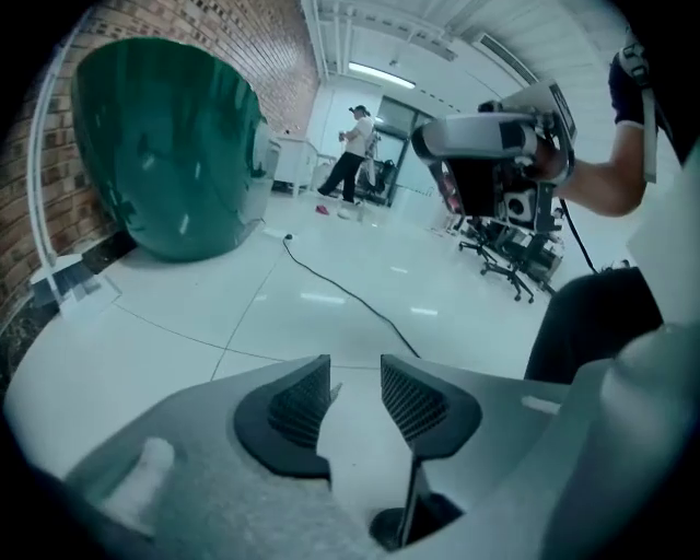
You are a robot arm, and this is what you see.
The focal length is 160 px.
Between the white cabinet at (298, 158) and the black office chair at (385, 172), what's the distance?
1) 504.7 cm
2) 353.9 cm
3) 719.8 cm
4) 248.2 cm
4
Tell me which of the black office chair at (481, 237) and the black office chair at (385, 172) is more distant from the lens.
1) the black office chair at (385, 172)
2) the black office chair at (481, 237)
1
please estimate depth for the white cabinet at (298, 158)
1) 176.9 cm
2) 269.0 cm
1
